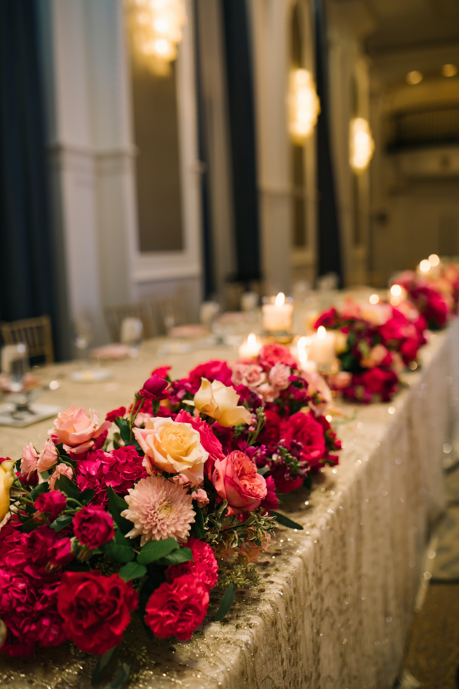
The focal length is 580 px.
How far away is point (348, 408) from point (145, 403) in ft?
2.71

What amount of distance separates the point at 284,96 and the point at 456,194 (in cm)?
817

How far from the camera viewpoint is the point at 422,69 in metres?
11.6

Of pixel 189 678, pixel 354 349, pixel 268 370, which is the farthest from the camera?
pixel 354 349

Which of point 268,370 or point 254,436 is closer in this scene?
point 254,436

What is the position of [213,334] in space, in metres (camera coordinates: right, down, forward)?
(-0.07, -0.05, 2.71)

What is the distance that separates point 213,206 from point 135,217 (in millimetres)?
2363

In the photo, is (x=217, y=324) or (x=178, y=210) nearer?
(x=217, y=324)

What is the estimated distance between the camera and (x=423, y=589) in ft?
6.67

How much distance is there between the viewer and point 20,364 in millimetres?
1621

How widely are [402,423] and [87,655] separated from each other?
47.1 inches

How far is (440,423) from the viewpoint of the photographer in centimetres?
258

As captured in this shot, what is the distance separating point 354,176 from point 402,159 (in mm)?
3085

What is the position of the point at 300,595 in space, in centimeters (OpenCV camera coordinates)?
(10, 34, 80)

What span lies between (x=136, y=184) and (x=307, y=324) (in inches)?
119

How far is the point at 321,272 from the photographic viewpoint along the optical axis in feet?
27.5

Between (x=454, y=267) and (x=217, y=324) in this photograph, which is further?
(x=454, y=267)

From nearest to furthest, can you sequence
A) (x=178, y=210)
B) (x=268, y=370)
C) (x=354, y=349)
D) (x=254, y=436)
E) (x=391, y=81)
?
(x=254, y=436), (x=268, y=370), (x=354, y=349), (x=178, y=210), (x=391, y=81)

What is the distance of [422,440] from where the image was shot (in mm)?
2021

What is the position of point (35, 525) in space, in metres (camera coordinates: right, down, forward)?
(-0.21, 0.20, 0.64)

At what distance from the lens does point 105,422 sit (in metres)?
0.75

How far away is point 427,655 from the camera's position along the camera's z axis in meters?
1.70

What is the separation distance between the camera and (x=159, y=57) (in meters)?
4.58
